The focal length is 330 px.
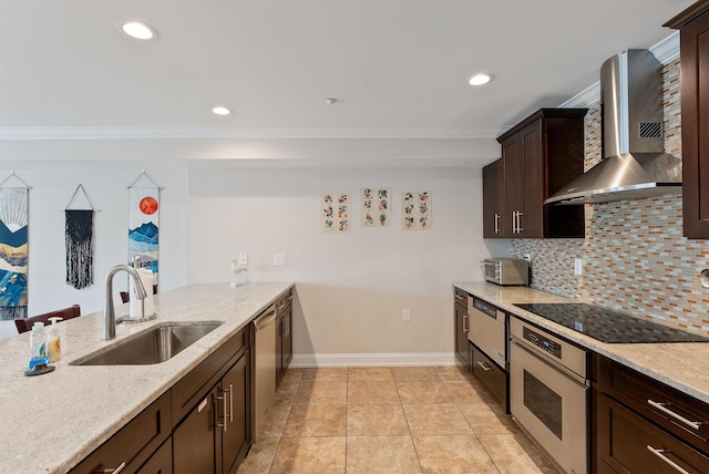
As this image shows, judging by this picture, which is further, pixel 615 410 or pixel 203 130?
pixel 203 130

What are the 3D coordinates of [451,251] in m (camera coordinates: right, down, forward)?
(1.07, 0.17, 3.64)

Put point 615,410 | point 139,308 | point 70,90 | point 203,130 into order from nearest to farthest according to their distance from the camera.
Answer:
1. point 615,410
2. point 139,308
3. point 70,90
4. point 203,130

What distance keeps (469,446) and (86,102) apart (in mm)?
3702

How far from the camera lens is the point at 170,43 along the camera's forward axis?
1761 mm

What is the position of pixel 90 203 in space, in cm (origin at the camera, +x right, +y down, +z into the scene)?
(-297, -38, 371)

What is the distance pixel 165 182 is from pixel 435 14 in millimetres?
3360

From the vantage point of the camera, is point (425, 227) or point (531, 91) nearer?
point (531, 91)

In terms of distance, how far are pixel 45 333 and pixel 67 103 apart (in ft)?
7.06

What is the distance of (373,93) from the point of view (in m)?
2.38

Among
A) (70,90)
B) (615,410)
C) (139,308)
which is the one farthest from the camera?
(70,90)

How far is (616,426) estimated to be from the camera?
141 cm

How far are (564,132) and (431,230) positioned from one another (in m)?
1.54

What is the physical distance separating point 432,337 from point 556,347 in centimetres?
193

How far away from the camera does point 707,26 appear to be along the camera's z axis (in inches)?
52.7

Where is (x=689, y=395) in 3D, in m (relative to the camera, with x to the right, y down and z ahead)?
(1.13, 0.54, 1.11)

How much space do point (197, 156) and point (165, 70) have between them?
3.85 feet

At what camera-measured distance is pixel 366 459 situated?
6.79 feet

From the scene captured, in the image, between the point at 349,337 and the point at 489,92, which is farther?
the point at 349,337

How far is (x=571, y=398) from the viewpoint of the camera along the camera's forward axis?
1.67 meters

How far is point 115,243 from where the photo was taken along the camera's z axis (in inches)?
146

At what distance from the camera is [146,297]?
191 centimetres

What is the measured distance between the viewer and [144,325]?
1792 mm
